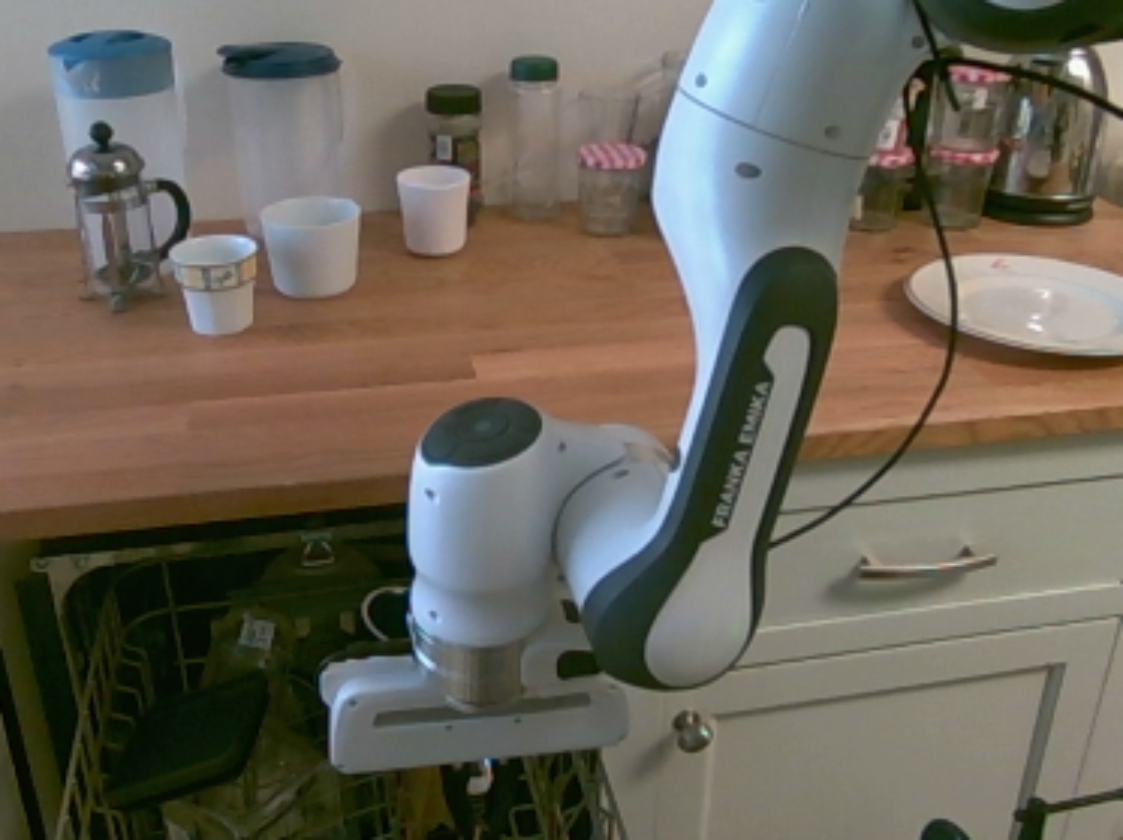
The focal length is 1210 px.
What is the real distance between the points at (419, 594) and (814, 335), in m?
0.291
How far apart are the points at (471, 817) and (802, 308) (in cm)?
45.1
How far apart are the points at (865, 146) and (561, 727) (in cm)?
42.5
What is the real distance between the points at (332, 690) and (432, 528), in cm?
14.8
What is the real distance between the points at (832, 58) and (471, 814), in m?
0.555
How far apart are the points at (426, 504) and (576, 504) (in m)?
0.089
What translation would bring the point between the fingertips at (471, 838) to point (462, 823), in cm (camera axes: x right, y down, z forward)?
-0.6, -2.0, -2.4
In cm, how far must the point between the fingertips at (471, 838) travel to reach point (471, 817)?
3.6
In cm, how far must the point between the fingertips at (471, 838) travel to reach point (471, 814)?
3.9
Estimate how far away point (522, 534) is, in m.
0.690
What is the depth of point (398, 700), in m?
0.763
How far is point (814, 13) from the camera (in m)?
0.561
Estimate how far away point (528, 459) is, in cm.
67.6
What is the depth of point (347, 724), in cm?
76.6
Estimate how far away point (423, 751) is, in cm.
78.6
